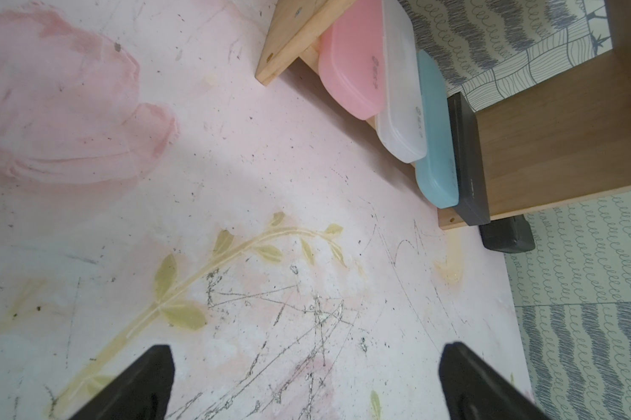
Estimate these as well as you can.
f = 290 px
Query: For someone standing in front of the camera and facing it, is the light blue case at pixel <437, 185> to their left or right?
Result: Left.
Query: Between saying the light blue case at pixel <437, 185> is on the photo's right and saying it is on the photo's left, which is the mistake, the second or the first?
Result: The second.
